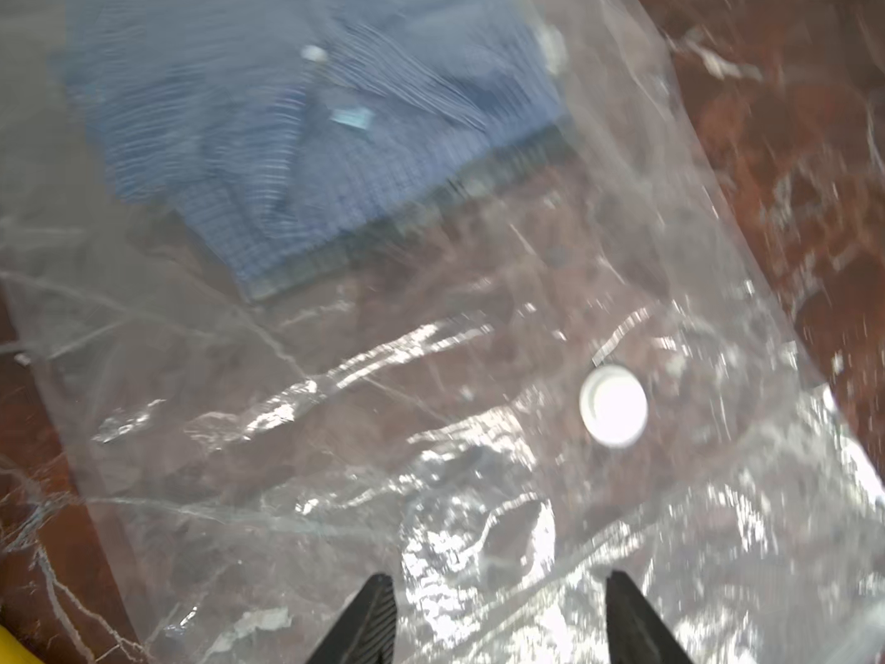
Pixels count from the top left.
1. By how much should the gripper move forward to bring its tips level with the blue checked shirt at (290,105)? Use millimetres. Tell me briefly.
Approximately 253 mm.
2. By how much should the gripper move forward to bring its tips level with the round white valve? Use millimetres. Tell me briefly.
Approximately 196 mm.
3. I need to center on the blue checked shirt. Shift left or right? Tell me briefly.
Left, that's it.
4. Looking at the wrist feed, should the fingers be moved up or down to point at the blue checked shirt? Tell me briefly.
Move up in the image.
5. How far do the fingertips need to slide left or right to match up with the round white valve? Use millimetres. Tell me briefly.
Looks like 81 mm to the right.
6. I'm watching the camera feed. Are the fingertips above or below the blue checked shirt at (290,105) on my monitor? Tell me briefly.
In the camera image, the fingertips are below the blue checked shirt at (290,105).
